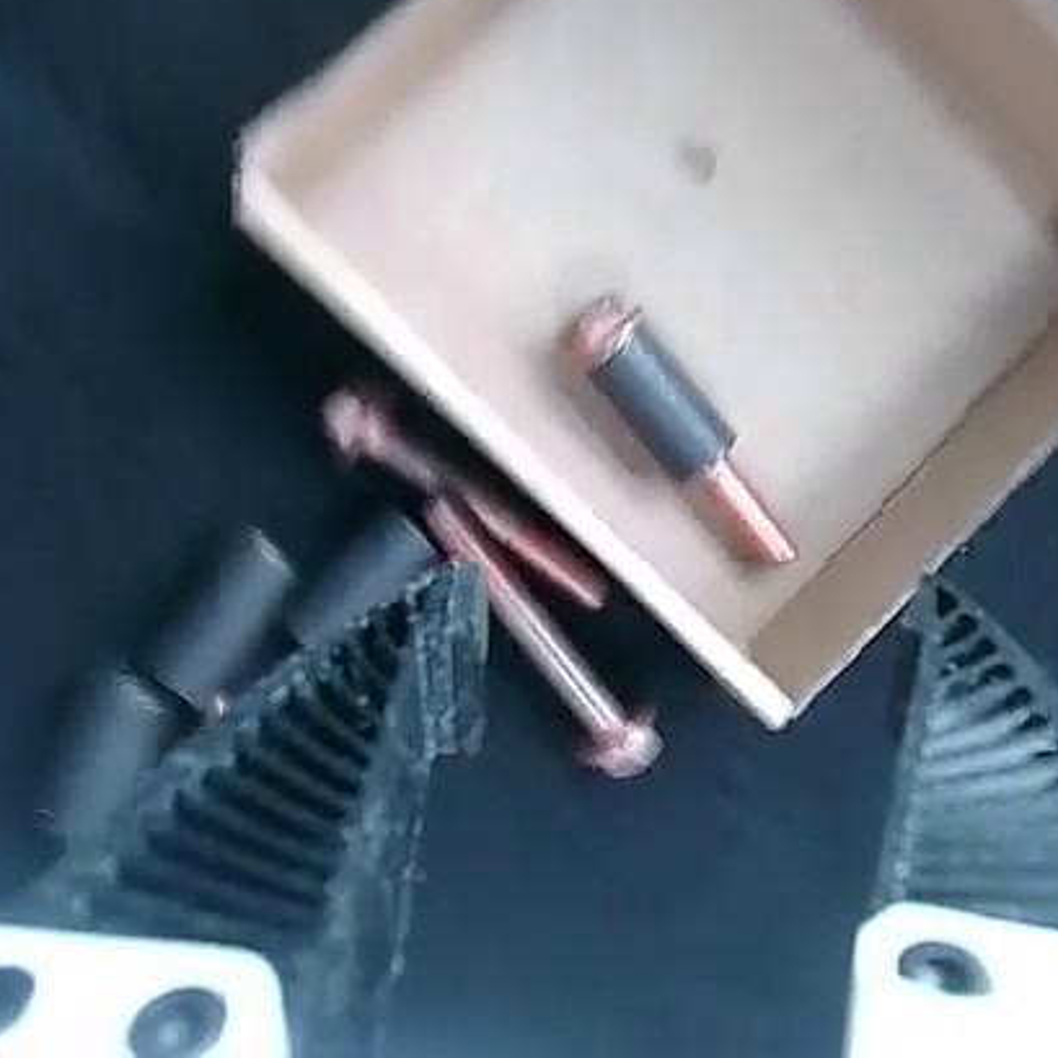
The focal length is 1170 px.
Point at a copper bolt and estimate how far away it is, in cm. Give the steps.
Location: (622, 748)
Edge pixels: (427, 523), (644, 769)
Apparent size = sqrt((644 - 427)^2 + (769 - 523)^2) = 328 px
Physical size: about 7.7 cm
Distance = focal length * physical size / apparent size = 1170 * 7.7 / 328 = 27.5 cm
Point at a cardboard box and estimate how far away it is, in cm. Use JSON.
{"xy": [754, 76], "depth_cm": 27.6}
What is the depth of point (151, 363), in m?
0.260
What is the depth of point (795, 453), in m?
0.280
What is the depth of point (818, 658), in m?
0.254
